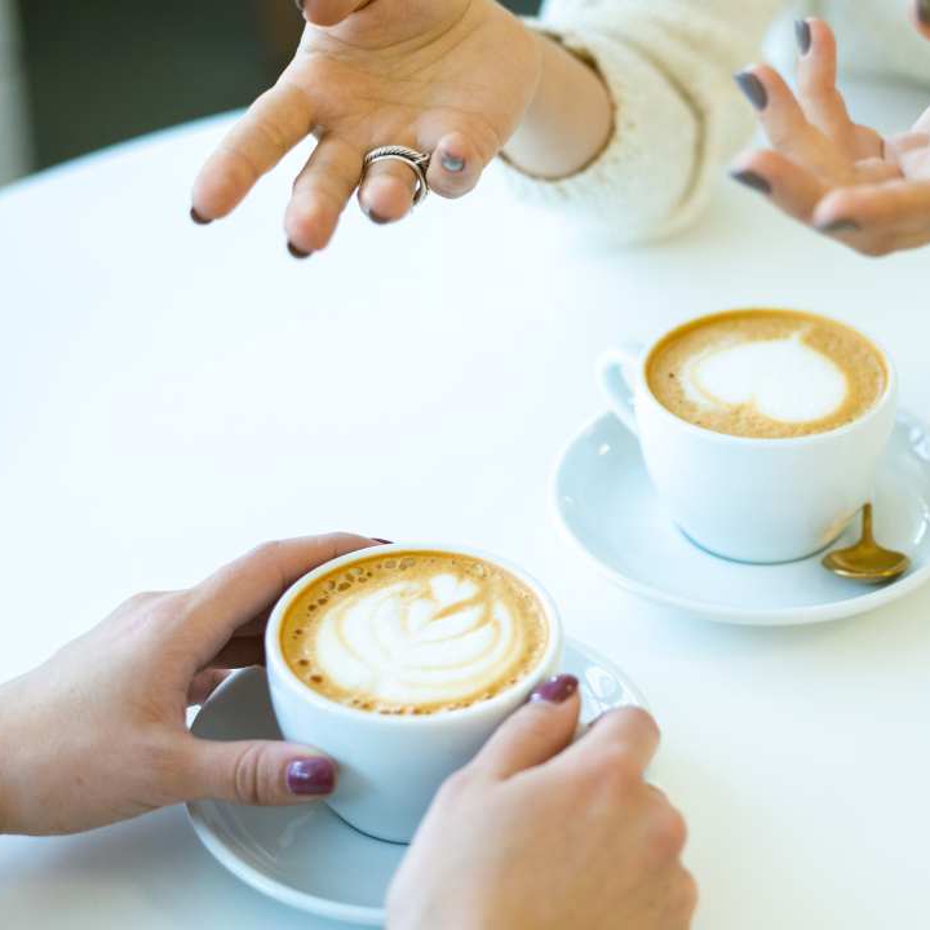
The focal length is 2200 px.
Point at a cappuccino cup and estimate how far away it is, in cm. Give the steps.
Location: (404, 671)
Opposite edges: (318, 747), (513, 568)
Apparent span = sqrt((513 - 318)^2 + (747 - 568)^2) = 265 px
Physical span ≈ 8.4 cm
Depth = focal length * physical span / apparent span = 2200 * 8.4 / 265 = 69.7 cm
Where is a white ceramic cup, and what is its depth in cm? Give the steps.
Location: (394, 743)
Opposite edges: (328, 796), (556, 607)
Apparent span = sqrt((556 - 328)^2 + (796 - 607)^2) = 296 px
Physical span ≈ 9.1 cm
Depth = focal length * physical span / apparent span = 2200 * 9.1 / 296 = 67.6 cm
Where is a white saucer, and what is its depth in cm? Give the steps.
Location: (315, 831)
Opposite edges: (209, 851), (636, 689)
Apparent span = sqrt((636 - 209)^2 + (851 - 689)^2) = 457 px
Physical span ≈ 14.4 cm
Depth = focal length * physical span / apparent span = 2200 * 14.4 / 457 = 69.3 cm
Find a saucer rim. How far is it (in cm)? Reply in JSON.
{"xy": [770, 614], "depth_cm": 77.9}
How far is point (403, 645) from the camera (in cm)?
70.7
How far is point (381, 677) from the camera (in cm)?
69.5
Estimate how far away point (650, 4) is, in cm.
108.0
